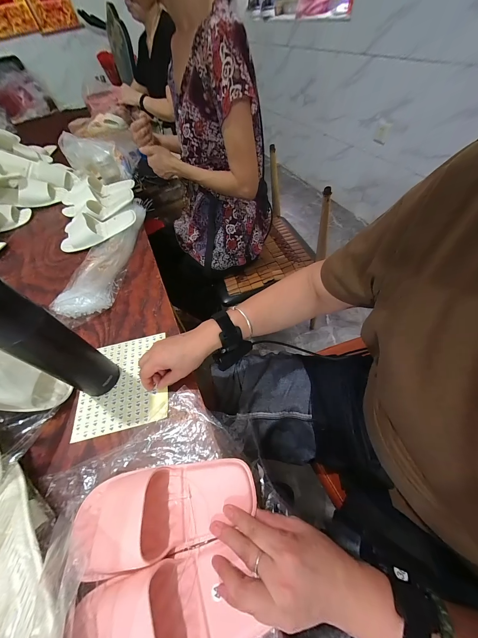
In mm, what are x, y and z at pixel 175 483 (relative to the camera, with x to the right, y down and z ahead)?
(-85, 221, 311)

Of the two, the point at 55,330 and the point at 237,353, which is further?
the point at 237,353

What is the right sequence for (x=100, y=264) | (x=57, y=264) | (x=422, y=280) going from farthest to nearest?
(x=57, y=264)
(x=100, y=264)
(x=422, y=280)

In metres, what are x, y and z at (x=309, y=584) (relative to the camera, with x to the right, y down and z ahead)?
(0.069, 0.257, 0.224)

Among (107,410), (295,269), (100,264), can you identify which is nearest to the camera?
(107,410)

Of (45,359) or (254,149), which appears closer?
(45,359)

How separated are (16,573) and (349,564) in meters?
0.351

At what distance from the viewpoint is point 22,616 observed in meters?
0.224

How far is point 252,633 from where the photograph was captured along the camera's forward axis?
0.773ft

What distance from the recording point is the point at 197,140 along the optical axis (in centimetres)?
62.9

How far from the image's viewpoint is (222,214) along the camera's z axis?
73.3 cm

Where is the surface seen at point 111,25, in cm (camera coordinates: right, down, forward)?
(-95.7, -219.4, 173.1)

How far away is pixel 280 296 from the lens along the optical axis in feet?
1.312

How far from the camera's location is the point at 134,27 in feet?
5.563

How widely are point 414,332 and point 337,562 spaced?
25.1 centimetres

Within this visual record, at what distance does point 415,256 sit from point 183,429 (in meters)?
0.369

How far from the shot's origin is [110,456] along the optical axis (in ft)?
1.131

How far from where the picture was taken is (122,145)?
1.306 metres

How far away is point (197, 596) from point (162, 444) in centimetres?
16.4

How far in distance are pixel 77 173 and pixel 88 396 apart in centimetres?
109.6

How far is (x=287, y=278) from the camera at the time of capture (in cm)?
39.3

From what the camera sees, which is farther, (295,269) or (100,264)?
(295,269)

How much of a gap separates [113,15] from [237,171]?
2292 millimetres
